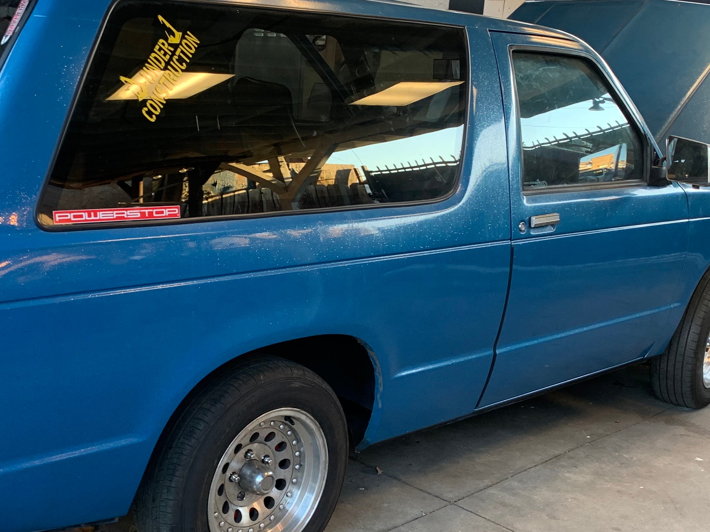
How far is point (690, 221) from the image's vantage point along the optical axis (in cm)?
492

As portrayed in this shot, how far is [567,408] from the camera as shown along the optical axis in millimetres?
5497

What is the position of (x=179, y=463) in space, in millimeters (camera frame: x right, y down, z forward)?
(-529, 599, 2837)

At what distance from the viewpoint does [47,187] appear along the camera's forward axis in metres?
2.43

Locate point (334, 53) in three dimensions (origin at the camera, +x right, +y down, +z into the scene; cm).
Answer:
(-7, -70, 323)

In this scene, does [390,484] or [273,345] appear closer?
[273,345]

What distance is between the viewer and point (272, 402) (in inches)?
120

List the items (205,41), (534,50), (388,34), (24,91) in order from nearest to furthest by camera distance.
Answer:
1. (24,91)
2. (205,41)
3. (388,34)
4. (534,50)

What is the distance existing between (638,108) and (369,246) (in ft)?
10.6

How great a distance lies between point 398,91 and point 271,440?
130 cm

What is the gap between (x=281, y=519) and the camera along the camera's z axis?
3.36 meters

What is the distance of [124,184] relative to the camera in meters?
2.61

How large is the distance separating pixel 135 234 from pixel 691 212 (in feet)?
10.6

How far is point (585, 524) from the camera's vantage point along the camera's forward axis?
4.05m

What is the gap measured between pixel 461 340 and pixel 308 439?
29.6 inches

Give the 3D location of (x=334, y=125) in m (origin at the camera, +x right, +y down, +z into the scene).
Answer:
(-0.07, -0.46, 3.22)

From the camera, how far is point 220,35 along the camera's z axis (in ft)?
9.49

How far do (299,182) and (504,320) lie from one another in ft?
4.00

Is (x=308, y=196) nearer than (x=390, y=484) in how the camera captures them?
Yes

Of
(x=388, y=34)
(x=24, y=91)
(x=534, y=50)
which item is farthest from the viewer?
(x=534, y=50)

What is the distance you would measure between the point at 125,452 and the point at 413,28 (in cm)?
183

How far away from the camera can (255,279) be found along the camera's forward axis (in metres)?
2.89

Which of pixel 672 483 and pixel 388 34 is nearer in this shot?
pixel 388 34
